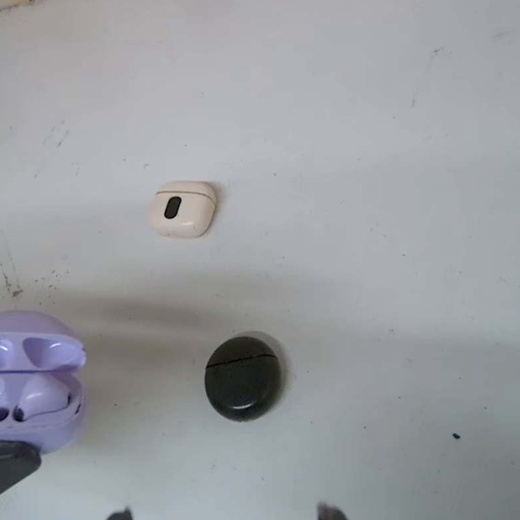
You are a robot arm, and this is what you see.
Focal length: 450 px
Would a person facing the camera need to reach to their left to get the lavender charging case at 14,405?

No.

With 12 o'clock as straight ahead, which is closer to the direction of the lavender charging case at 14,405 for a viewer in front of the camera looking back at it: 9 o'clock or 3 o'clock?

3 o'clock.

